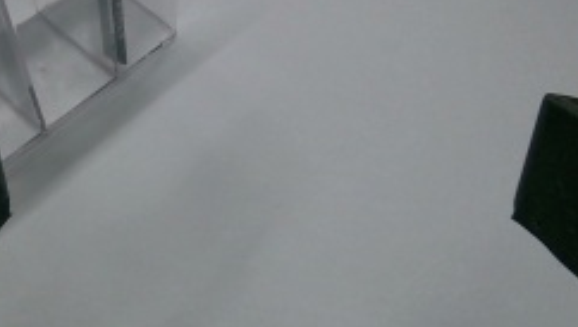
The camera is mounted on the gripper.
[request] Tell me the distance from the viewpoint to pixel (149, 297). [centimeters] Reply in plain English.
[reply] Pixel (149, 297) appears at a camera distance of 18.8 centimeters.
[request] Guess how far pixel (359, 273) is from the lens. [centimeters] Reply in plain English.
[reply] Pixel (359, 273) lies at roughly 21.2 centimeters from the camera.
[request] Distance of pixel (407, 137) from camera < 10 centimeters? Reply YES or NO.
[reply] NO
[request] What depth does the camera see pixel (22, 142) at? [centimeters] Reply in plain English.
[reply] The distance from the camera to pixel (22, 142) is 20.3 centimeters.
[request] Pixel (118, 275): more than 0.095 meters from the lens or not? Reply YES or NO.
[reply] YES
